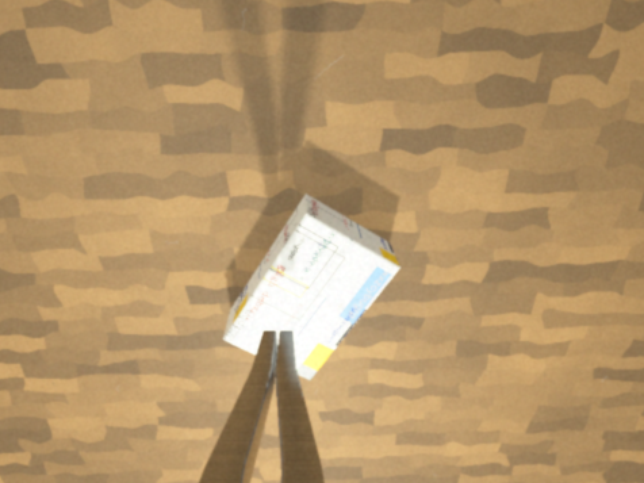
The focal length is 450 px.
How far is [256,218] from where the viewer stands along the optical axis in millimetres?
212

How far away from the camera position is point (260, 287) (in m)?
0.198

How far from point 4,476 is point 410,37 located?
0.346 meters

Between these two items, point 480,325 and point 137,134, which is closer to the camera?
point 137,134

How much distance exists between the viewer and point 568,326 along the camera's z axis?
247 mm

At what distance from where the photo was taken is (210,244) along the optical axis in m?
0.216

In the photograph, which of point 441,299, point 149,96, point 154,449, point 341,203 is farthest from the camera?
point 154,449

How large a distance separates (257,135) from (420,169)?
75mm

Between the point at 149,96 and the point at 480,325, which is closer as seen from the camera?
the point at 149,96

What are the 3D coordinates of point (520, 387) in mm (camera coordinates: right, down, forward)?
(115, 85, 264)

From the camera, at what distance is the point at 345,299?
202mm

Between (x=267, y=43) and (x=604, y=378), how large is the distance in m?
0.258

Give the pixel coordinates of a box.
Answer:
[313,284]

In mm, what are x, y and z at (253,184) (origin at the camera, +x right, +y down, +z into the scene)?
(-31, -26, 205)

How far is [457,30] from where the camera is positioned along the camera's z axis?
0.594 ft

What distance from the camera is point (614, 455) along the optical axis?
0.292 m

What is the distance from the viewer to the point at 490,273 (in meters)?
0.230

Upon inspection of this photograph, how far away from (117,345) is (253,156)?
131mm
